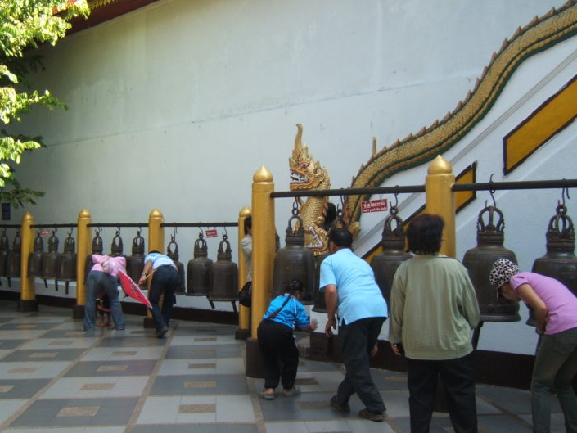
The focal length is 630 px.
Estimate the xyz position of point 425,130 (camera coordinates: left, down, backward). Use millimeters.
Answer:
(-1600, -998, -7525)

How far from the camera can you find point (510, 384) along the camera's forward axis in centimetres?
627

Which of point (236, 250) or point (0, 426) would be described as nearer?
point (0, 426)

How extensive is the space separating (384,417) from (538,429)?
1266 millimetres

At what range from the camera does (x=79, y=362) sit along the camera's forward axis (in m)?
7.22

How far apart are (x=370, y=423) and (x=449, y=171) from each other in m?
2.14

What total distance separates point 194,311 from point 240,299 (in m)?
3.17

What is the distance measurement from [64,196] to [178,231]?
11.7ft

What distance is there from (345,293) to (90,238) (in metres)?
6.86

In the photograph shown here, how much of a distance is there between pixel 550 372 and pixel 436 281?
0.98 metres

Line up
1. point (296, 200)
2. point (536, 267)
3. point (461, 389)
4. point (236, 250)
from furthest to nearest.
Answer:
1. point (236, 250)
2. point (296, 200)
3. point (536, 267)
4. point (461, 389)

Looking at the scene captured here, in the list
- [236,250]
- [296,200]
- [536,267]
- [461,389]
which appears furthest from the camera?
[236,250]

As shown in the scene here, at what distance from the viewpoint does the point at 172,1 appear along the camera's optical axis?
35.6ft

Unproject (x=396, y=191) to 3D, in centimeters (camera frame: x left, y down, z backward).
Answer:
(-89, -21, -530)

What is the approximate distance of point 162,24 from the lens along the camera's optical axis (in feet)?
36.3

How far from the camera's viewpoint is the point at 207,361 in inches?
289

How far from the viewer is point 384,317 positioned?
5.06 metres

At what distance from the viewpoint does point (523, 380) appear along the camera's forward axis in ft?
20.3

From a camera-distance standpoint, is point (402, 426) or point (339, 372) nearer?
point (402, 426)

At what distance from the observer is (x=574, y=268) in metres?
4.69

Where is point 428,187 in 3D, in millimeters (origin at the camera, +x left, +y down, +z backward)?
(-1151, -233, -5302)

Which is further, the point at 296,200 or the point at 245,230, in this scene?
the point at 245,230

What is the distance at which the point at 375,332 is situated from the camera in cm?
511
